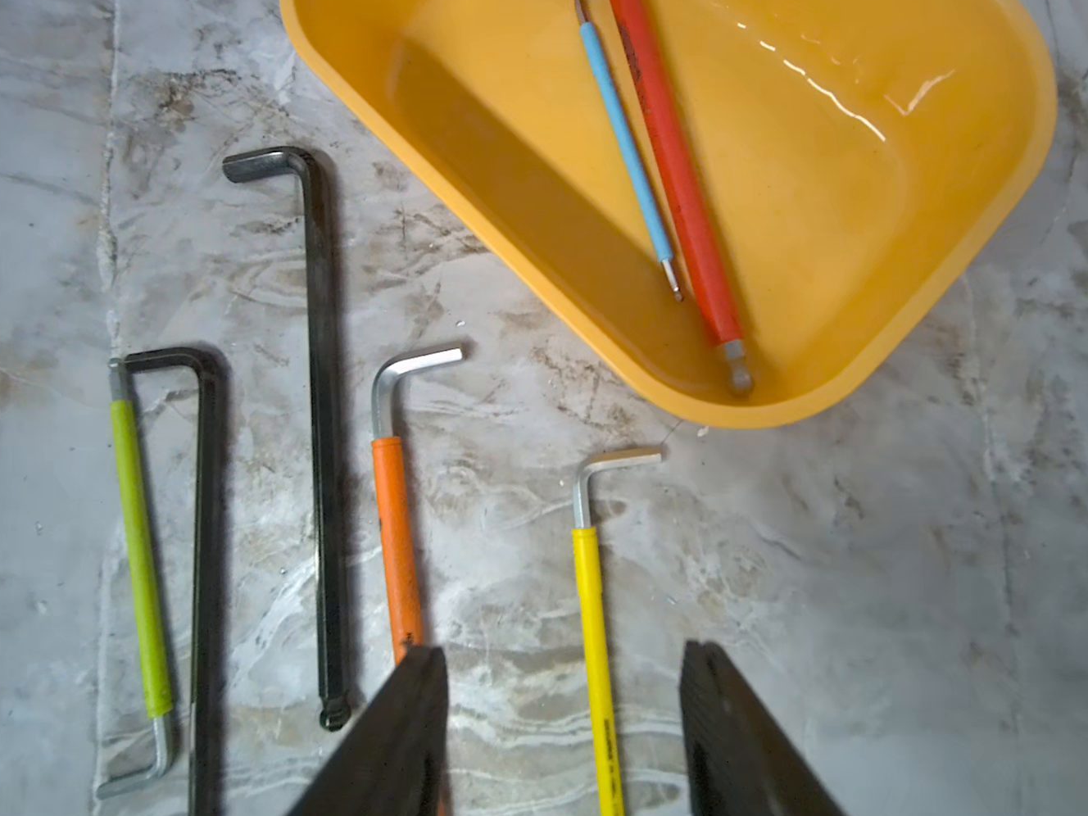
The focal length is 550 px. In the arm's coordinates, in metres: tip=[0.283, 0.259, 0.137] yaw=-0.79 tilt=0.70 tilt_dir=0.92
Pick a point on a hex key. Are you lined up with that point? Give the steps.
Hex key: at (274, 160)
Where the gripper would land if it went straight down: (605, 577)
Gap right in the picture ≈ -0.146 m
Gap up in the picture ≈ 0.163 m
Picture right, in the arm's axes = (cos(yaw), sin(yaw)) = (cos(-0.79), sin(-0.79)) = (0.704, -0.710)
Picture up, in the arm's axes = (-sin(yaw), cos(yaw)) = (0.710, 0.704)
Move = gap right × picture right + gap up × picture up = -0.146 × (0.704, -0.710) + 0.163 × (0.710, 0.704) = (0.013, 0.218) m
Target = tip + move = (0.283, 0.259) + (0.013, 0.218) = (0.296, 0.477) m
Distance to move = √(0.013² + 0.218²) = 0.218 m
Lined up (within 0.02 m)? 0.218 ≥ 0.02, so no
